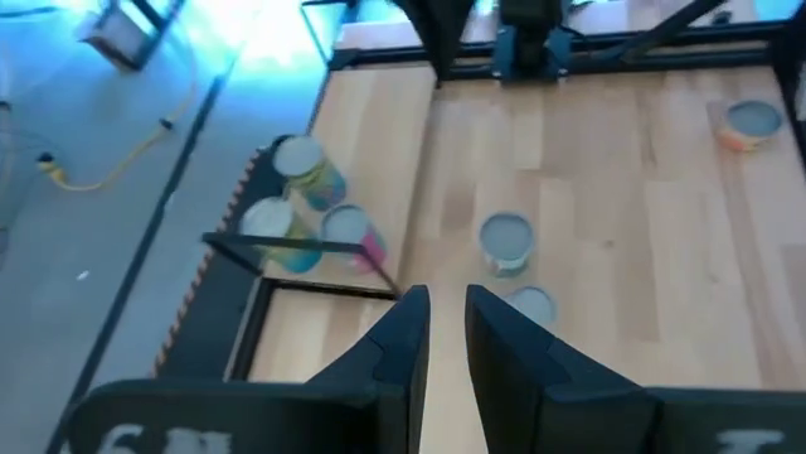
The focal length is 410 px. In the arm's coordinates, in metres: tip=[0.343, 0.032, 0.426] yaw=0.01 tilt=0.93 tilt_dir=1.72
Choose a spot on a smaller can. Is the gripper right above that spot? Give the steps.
Smaller can: at (505, 233)
Going straight down, the gripper lands at: (486, 444)
Gap right in the image ≈ 0.048 m
Gap up in the image ≈ 0.225 m
Image right, in the arm's axes = (cos(yaw), sin(yaw)) = (cos(0.01), sin(0.01)) = (1.000, 0.010)
Image up, in the arm's axes = (-sin(yaw), cos(yaw)) = (-0.010, 1.000)
Move = gap right × image right + gap up × image up = 0.048 × (1.000, 0.010) + 0.225 × (-0.010, 1.000) = (0.046, 0.225) m
New position = tip + move = (0.343, 0.032) + (0.046, 0.225) = (0.389, 0.257) m
Length of the move = √(0.046² + 0.225²) = 0.230 m
Lined up (within 0.02 m)? 0.230 ≥ 0.02, so no
